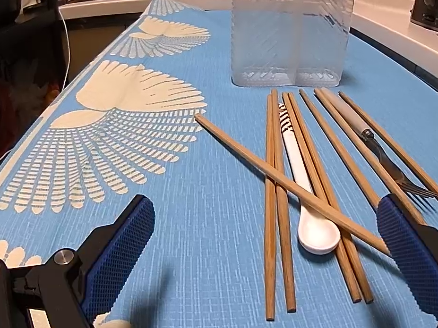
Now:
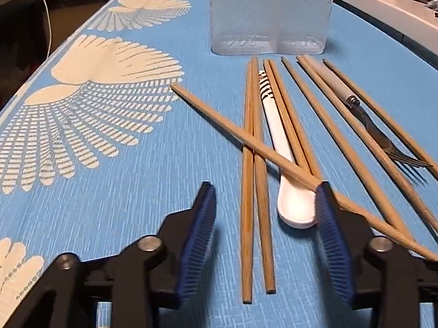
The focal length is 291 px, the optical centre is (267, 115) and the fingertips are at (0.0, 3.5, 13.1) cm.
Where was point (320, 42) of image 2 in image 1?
[336, 75]
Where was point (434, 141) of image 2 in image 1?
out of view
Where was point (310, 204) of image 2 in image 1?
[329, 231]
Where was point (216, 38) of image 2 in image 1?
[237, 70]
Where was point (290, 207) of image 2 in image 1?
[310, 235]
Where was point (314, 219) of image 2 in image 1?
[333, 245]
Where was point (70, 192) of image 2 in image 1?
[100, 215]
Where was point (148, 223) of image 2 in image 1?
[178, 248]
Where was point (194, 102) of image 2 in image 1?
[218, 134]
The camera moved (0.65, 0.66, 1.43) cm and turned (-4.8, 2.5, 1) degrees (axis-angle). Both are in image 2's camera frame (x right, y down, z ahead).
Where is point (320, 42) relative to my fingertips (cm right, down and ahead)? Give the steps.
Match in image 1: (336, 75)
Lens distortion: small
With the camera's turn undone = (336, 75) rotated by (4.8, -2.5, -1) degrees = (323, 49)
Disparity in y = 49 - 42 = 7 px, too small to triangulate
Depth ≈ 35.6 cm
Right of the camera ≈ 6.7 cm
Down from the camera ≈ -9.2 cm
Offset = (right, down, depth) - fingertips = (6.7, -9.2, 35.6) - (0.0, 3.5, 13.1) = (6.7, -12.7, 22.5) cm
Would the fingertips close on that exact spot? no
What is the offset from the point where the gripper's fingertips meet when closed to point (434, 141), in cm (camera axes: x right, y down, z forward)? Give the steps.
Match in image 1: out of view, so can't triangulate
Depth ≈ 22.0 cm
Right of the camera ≈ 14.4 cm
Down from the camera ≈ 2.2 cm
Offset = (right, down, depth) - fingertips = (14.4, 2.2, 22.0) - (0.0, 3.5, 13.1) = (14.4, -1.3, 8.9) cm
Would the fingertips close on that exact spot? no
